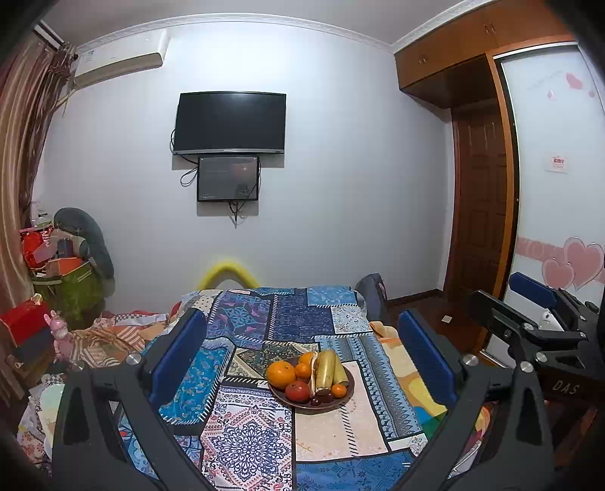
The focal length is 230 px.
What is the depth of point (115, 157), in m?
1.134
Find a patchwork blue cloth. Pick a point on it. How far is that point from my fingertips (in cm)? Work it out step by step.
Where the fingertips would meet: at (302, 303), depth ≈ 13.1 cm
Patchwork blue cloth: at (322, 295), depth ≈ 87.1 cm
Ahead = object depth − fingertip depth = 87.1 − 13.1 = 74.0 cm
Right of the fingertips ≈ 7.3 cm
Down from the fingertips ≈ 16.6 cm
Total distance = √(ahead² + right² + down²) = √(74.0² + 7.3² + 16.6²) = 76.2 cm
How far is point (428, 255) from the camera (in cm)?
207.4
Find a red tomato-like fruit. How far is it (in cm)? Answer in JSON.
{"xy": [297, 391], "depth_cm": 39.4}
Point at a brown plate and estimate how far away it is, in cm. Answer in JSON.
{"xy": [326, 406], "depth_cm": 37.9}
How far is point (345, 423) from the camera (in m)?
0.346
